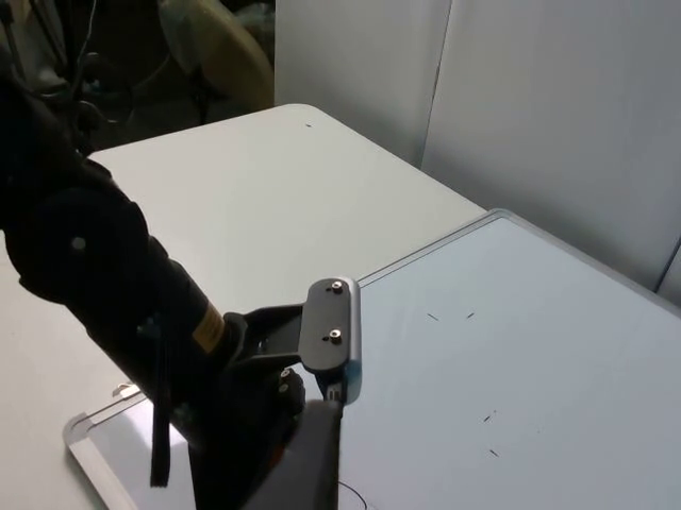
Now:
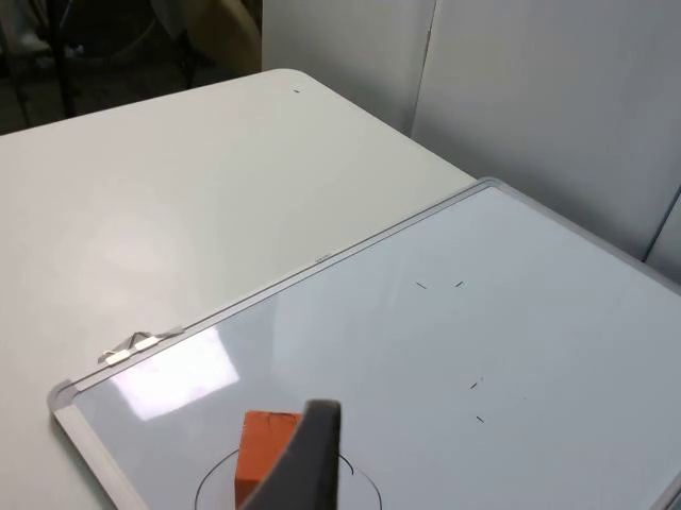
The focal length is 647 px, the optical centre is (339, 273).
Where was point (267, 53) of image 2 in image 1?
[280, 88]
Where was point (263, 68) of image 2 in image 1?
[276, 103]
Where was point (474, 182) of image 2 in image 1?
[484, 213]
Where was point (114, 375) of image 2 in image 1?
[128, 408]
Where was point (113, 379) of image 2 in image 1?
[127, 413]
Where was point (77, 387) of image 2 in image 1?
[92, 420]
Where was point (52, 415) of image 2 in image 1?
[67, 449]
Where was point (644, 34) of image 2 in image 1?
[650, 69]
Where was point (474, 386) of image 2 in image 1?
[486, 419]
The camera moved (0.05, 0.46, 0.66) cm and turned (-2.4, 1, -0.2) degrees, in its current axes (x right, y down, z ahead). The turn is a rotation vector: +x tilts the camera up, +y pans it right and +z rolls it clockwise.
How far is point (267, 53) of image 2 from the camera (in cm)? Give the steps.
Match in image 1: (280, 88)
Lens distortion: small
Corrected for the turn = (280, 88) rotated by (2.4, -1, 0.2) degrees = (268, 58)
Parallax in y = 58 - 53 = 5 px, too small to triangulate
Depth ≈ 123.7 cm
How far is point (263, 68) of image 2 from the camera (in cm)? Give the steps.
Match in image 1: (276, 103)
Lens distortion: small
Corrected for the turn = (276, 103) rotated by (2.4, -1, 0.2) degrees = (264, 73)
Parallax in y = 73 - 68 = 5 px, too small to triangulate
Depth ≈ 127.4 cm
